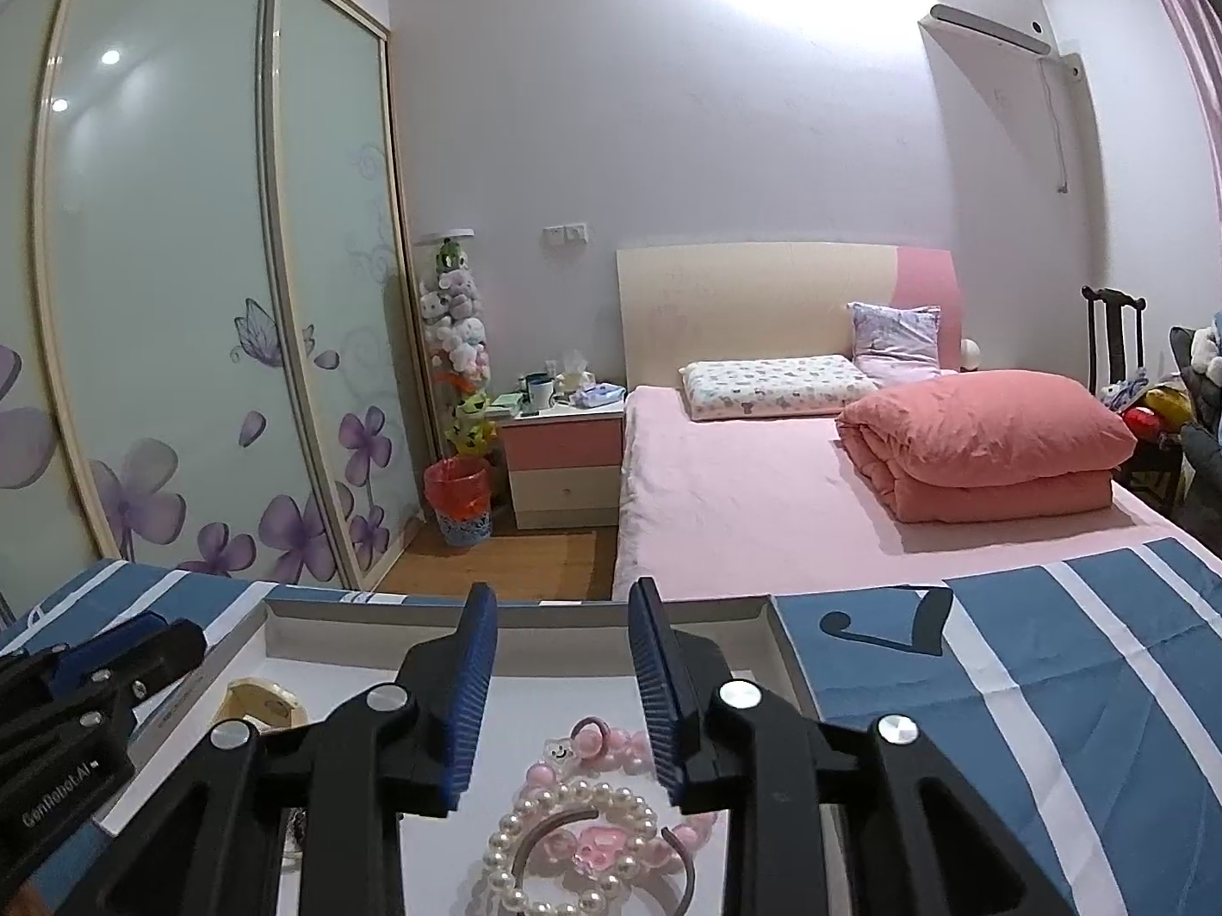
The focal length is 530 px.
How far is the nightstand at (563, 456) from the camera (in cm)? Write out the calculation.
True size ~ 47.5 cm
Opposite edges: (561, 403), (567, 527)
Size in pixels = sqrt((567 - 561)**2 + (527 - 403)**2) = 124 px
Depth = focal length * true size / size in pixels = 530 * 47.5 / 124 = 203.0 cm
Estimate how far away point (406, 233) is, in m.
2.067
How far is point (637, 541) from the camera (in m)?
1.045
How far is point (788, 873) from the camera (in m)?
0.042
